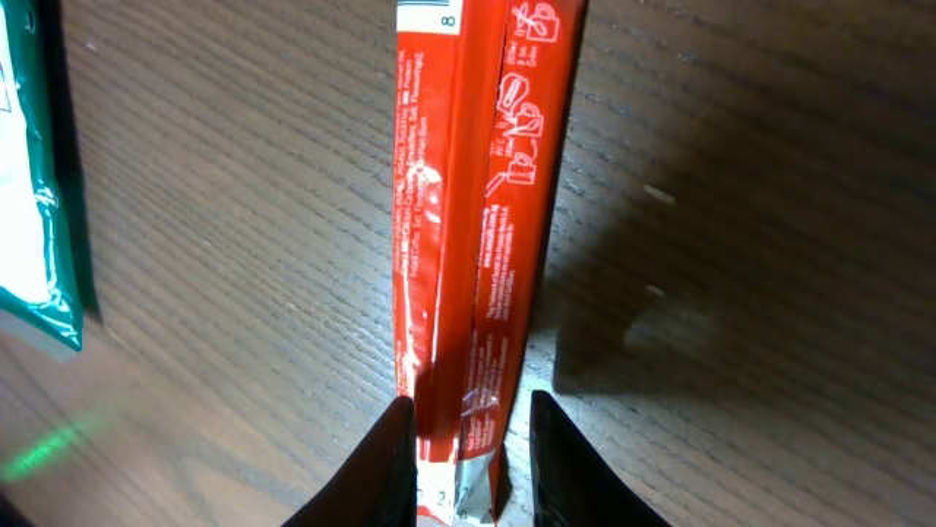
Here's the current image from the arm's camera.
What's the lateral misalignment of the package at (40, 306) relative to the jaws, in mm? Approximately 143 mm left.
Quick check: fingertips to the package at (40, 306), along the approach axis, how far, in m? Looks like 0.064 m.
